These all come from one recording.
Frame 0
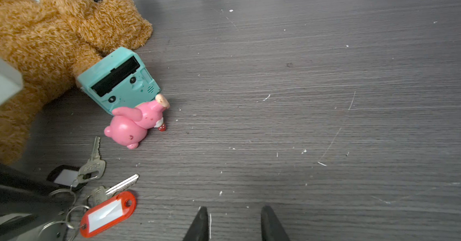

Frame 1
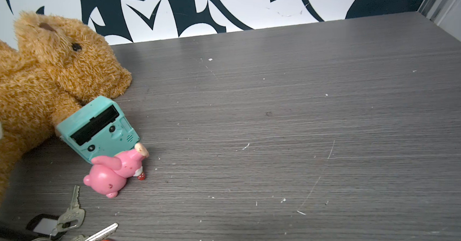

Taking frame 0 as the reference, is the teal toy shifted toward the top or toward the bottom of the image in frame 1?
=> toward the bottom
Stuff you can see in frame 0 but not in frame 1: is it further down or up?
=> down
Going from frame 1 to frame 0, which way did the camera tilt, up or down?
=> down
